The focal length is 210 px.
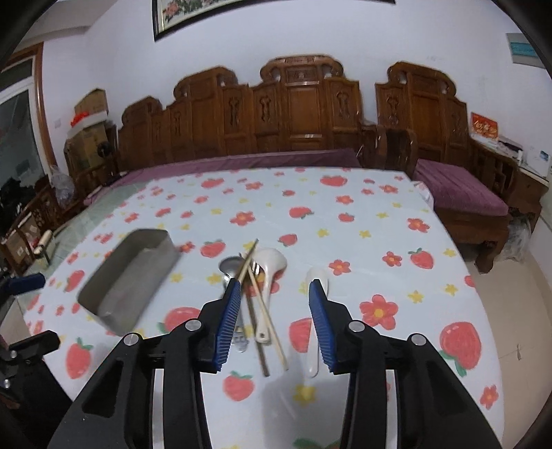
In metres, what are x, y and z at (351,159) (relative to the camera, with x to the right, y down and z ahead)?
(0.405, -0.388, 1.030)

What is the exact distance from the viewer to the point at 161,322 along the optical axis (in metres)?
0.261

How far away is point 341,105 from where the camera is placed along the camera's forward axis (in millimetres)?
1067

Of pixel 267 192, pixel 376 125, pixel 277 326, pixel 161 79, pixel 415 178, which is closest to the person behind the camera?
pixel 277 326

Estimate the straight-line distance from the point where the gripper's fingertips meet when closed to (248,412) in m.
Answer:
0.157

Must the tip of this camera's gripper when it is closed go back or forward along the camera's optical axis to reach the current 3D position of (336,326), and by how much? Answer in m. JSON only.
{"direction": "back", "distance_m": 0.052}

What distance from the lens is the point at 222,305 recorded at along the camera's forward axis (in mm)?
94

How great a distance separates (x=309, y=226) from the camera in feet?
1.359

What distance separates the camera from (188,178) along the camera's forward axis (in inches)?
29.46

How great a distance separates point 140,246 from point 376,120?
1383 millimetres

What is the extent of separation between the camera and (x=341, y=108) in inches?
42.31

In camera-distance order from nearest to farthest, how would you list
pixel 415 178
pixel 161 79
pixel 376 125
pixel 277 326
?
pixel 277 326 → pixel 376 125 → pixel 415 178 → pixel 161 79

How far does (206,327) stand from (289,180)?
562 mm

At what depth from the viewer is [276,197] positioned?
52.7cm

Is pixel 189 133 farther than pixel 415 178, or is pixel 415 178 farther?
pixel 189 133

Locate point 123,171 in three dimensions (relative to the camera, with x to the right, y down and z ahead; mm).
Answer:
(-1459, -589, 1609)

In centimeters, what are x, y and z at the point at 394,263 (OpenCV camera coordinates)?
(19.5, 5.0, 30.6)

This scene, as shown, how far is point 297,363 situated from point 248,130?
134.5cm

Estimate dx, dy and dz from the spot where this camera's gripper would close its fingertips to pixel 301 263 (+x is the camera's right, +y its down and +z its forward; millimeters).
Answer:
(41, 12, 207)

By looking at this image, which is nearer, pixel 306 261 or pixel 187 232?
pixel 306 261

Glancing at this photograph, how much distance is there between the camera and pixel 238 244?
391 mm

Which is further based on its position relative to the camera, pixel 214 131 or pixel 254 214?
pixel 214 131

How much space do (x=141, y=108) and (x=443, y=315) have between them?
2.160 meters

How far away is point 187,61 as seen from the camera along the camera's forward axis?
3.601 feet

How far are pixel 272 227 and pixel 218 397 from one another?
0.321 m

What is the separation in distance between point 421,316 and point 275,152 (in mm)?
1241

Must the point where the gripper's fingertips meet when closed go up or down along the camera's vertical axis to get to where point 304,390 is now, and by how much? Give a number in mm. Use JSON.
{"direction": "down", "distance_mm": 130}
